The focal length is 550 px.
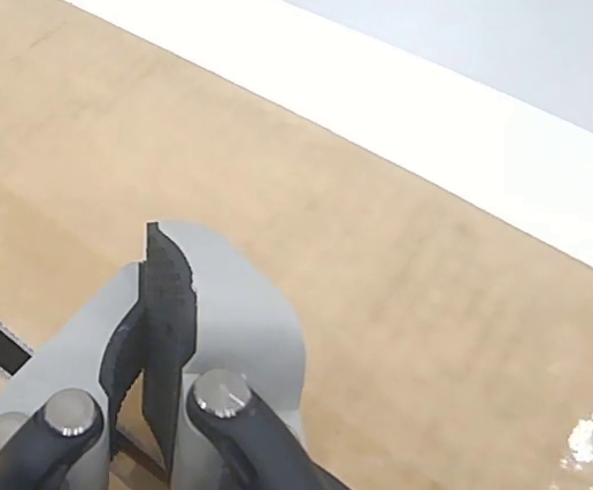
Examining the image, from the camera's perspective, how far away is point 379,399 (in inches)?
5.71

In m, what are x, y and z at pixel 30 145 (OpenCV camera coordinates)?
(-0.088, -0.034, 0.171)

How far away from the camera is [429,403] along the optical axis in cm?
14.7

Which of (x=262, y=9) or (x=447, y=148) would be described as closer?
(x=447, y=148)

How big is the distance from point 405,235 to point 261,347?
88 millimetres

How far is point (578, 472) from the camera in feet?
0.477

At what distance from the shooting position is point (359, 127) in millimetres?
408

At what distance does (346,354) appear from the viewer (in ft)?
0.492

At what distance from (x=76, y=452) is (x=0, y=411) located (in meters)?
0.016

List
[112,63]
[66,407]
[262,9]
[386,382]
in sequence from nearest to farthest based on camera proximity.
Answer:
[66,407] → [386,382] → [112,63] → [262,9]

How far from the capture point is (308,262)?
163 mm

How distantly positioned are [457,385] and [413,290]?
0.092 ft

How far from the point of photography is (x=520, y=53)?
1.349 meters

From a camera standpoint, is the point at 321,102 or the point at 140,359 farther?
the point at 321,102

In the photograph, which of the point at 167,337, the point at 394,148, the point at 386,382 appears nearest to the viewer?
the point at 167,337

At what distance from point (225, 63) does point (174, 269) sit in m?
0.354

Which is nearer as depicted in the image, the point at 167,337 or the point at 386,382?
the point at 167,337

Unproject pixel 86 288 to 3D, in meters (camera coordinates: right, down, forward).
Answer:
(-0.058, 0.012, 0.146)

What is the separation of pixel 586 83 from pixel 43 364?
144.6 centimetres

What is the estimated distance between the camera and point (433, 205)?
0.182m

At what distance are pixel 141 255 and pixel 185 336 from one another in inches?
2.54

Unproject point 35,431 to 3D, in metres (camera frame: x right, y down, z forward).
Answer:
(-0.038, 0.027, 0.073)

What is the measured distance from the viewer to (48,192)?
0.532 ft
